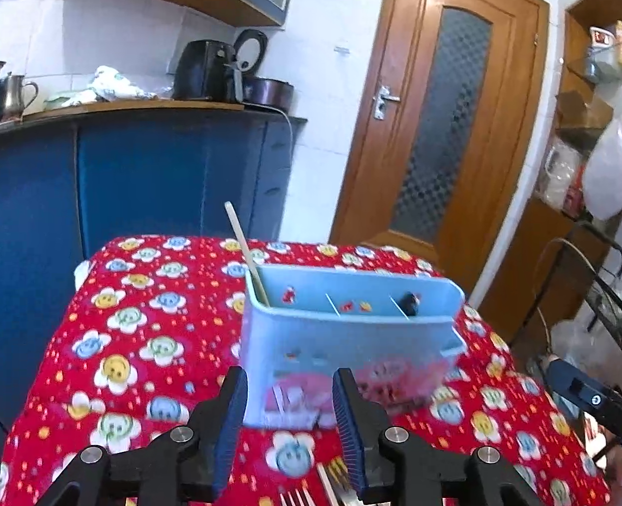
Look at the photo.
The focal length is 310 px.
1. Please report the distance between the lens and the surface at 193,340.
Maybe 27.2 cm.
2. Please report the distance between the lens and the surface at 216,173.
Maybe 99.2 cm.
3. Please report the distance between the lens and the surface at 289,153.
Maybe 153.3 cm.
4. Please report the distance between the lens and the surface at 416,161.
Maybe 142.6 cm.
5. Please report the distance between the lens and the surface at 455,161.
Maybe 136.9 cm.
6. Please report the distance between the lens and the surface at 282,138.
Maybe 138.5 cm.
